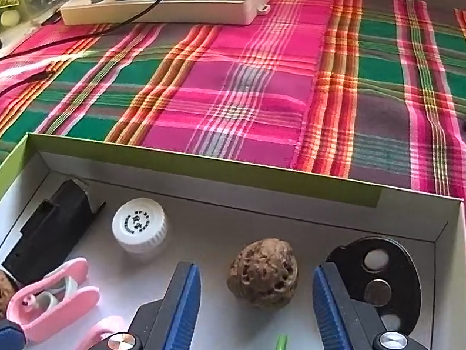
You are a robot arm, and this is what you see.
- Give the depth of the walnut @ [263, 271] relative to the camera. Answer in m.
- Maybe 0.132 m.
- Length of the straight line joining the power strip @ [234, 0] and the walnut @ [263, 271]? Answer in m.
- My estimate is 0.268 m.
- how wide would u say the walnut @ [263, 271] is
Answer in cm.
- Around 2.6 cm, I'd say.
